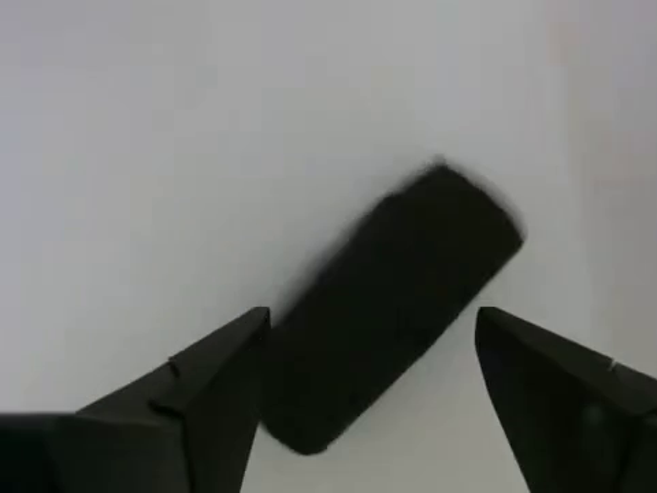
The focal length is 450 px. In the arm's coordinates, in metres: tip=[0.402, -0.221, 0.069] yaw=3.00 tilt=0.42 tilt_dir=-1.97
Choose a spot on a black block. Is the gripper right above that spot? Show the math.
Black block: at (396, 293)
Going straight down, the gripper lands at: (347, 309)
Gap right in the picture ≈ 0.016 m
Gap up in the picture ≈ 0.005 m
Picture right, in the arm's axes = (cos(yaw), sin(yaw)) = (cos(3.00), sin(3.00)) = (-0.990, 0.141)
Picture up, in the arm's axes = (-sin(yaw), cos(yaw)) = (-0.141, -0.990)
Move = gap right × picture right + gap up × picture up = 0.016 × (-0.990, 0.141) + 0.005 × (-0.141, -0.990) = (-0.017, -0.003) m
New position = tip + move = (0.402, -0.221) + (-0.017, -0.003) = (0.385, -0.224) m
Length of the move = √((-0.017)² + (-0.003)²) = 0.017 m
Lined up (within 0.02 m)? 0.017 < 0.02, so yes
